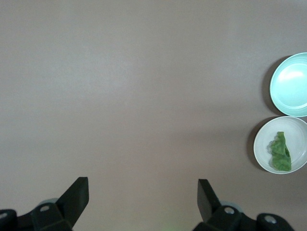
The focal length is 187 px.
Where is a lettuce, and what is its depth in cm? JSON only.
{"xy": [279, 152], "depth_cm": 59.8}
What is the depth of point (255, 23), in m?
0.575
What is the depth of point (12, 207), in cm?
68.7
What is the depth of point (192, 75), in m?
0.602
